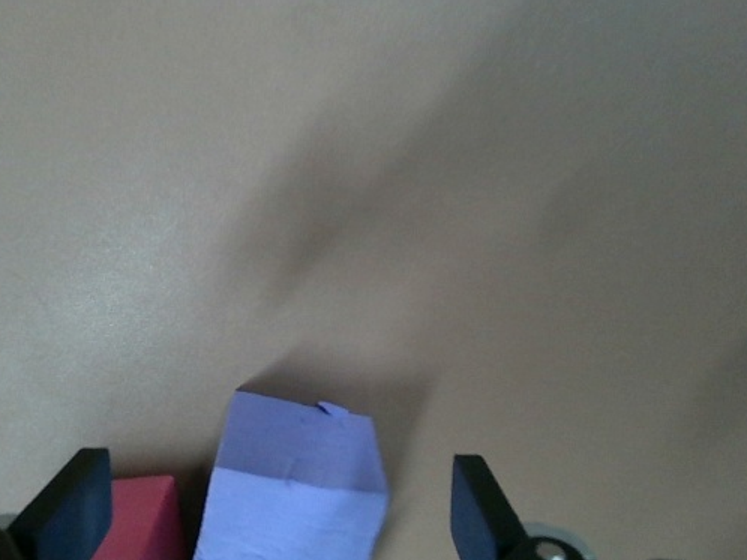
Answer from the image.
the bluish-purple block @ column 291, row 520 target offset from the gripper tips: 0.1 cm to the right; 3.1 cm down; 3.7 cm forward.
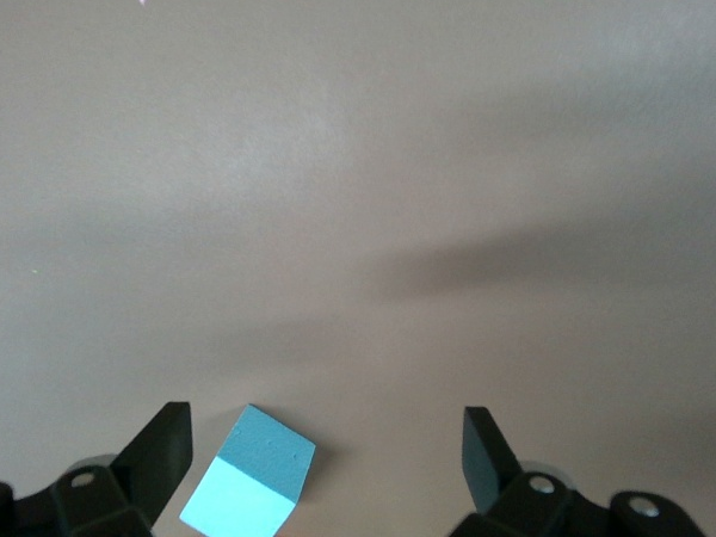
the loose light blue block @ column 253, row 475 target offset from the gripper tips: 5.4 cm to the left; 8.5 cm down; 11.6 cm forward.
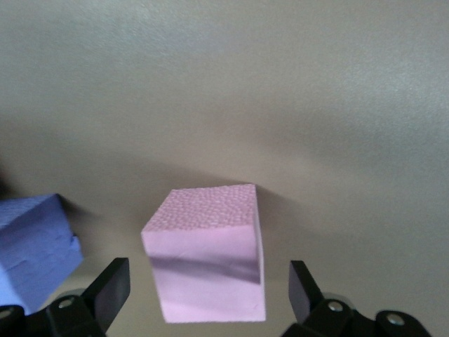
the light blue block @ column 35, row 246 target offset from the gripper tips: 12.2 cm to the left; 0.9 cm up; 2.2 cm forward.
